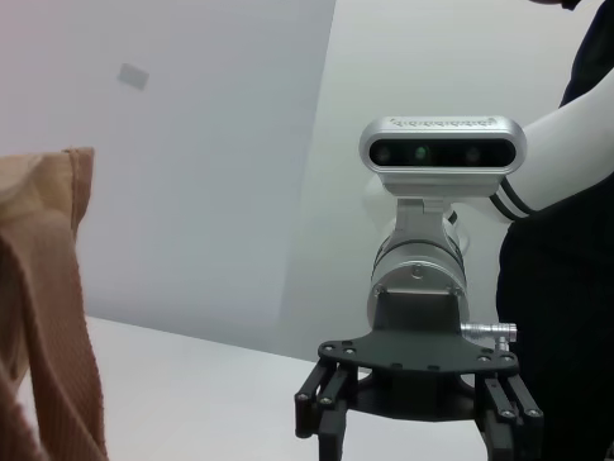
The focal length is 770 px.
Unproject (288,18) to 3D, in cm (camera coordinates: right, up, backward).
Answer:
(-2.1, 23.0, -83.1)

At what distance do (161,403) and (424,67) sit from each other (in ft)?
4.674

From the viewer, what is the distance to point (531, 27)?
192.3cm

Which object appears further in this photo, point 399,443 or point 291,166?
point 291,166

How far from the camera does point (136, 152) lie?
2.767 ft

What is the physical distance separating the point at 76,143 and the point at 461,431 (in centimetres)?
50.1

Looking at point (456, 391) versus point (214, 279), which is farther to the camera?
point (214, 279)

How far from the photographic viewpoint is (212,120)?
84.5 centimetres

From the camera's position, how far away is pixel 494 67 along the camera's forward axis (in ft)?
6.357

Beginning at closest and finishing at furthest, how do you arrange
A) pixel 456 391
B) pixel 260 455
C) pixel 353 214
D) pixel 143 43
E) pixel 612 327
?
pixel 456 391
pixel 260 455
pixel 143 43
pixel 612 327
pixel 353 214

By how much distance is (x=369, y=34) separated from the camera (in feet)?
6.219

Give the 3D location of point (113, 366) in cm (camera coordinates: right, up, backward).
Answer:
(-18.7, -13.1, -74.3)

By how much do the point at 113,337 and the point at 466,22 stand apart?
1.387m

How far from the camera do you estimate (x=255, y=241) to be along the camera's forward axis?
87.9cm

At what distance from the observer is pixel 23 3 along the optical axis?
0.799 m

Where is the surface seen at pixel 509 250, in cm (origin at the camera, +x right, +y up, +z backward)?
(27.1, -2.6, -104.7)

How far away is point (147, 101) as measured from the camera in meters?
0.833

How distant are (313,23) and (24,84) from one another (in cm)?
31.6

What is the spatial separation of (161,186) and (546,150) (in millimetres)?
408

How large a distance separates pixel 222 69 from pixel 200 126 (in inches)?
2.61

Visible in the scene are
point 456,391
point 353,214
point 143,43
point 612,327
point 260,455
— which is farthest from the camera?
point 353,214

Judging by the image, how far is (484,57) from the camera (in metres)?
1.930

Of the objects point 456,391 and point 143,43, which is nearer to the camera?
point 456,391
